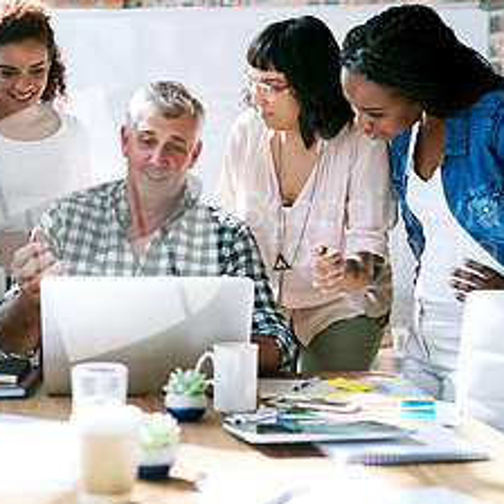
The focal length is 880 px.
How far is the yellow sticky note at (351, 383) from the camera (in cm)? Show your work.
Edges: (327, 381), (375, 388)
Physical size ≈ 9.2 cm
Size in the image = sqrt((375 - 327)^2 + (388 - 381)^2) = 49 px
Depth = focal length * physical size / size in the image = 880 * 9.2 / 49 = 165.2 cm
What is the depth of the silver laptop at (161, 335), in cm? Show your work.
Edges: (41, 335), (251, 335)
Physical size ≈ 36.1 cm
Size in the image = 251 - 41 = 210 px
Depth = focal length * physical size / size in the image = 880 * 36.1 / 210 = 151.3 cm
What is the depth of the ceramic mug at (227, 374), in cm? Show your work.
Edges: (226, 342), (226, 414)
Physical size ≈ 12.0 cm
Size in the image = 414 - 342 = 72 px
Depth = focal length * physical size / size in the image = 880 * 12.0 / 72 = 146.7 cm
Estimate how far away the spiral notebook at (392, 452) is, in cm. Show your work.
Edges: (319, 450), (469, 442)
Physical size ≈ 20.7 cm
Size in the image = sqrt((469 - 319)^2 + (450 - 442)^2) = 150 px
Depth = focal length * physical size / size in the image = 880 * 20.7 / 150 = 121.4 cm
